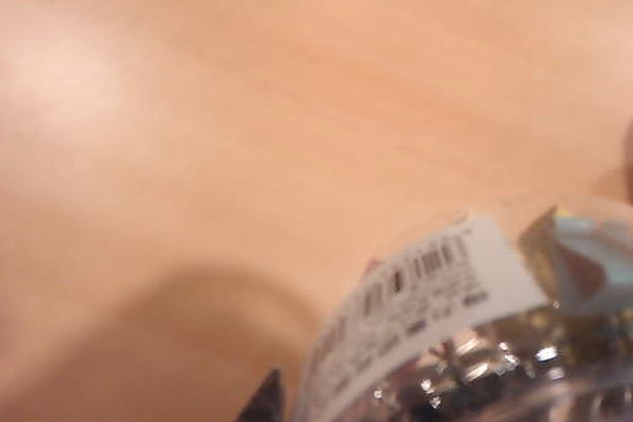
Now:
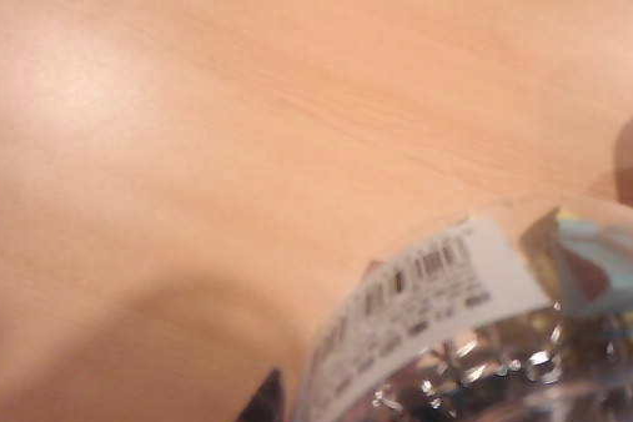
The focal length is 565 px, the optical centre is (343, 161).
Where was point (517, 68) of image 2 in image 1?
[521, 55]
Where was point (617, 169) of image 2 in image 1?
[626, 164]
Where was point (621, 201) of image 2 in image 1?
[628, 198]
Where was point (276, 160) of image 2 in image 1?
[261, 148]
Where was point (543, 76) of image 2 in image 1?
[549, 65]
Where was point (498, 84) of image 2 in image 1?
[501, 72]
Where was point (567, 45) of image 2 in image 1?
[574, 33]
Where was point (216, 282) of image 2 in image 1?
[192, 281]
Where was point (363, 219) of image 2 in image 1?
[355, 213]
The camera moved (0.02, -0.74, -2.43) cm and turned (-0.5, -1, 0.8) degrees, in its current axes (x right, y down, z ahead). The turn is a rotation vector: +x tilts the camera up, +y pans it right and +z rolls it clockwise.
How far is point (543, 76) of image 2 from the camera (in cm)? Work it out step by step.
Same point in image 1: (549, 65)
Lens distortion: small
With the camera's turn undone = (549, 65) rotated by (0.5, 1, -0.8) degrees = (559, 56)
Shift in y = 56 − 76 = -20 px
Pixels from centre = 56 − 161 = -105 px
Depth = (focal length × move down − pixels from centre × move ahead) / shift = (565 × (-0.74) − (-105) × (-2.43)) / (-20) = (-418.1 − 255.15) / (-20) = -673.25 / (-20) = 33.7 cm
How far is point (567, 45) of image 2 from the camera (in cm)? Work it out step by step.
Same point in image 1: (574, 33)
Lens distortion: small
With the camera's turn undone = (574, 33) rotated by (0.5, 1, -0.8) degrees = (584, 24)
Shift in y = 24 − 45 = -21 px
Pixels from centre = 24 − 161 = -137 px
Depth = (focal length × move down − pixels from centre × move ahead) / shift = (565 × (-0.74) − (-137) × (-2.43)) / (-21) = (-418.1 − 332.91) / (-21) = -751.01 / (-21) = 35.8 cm
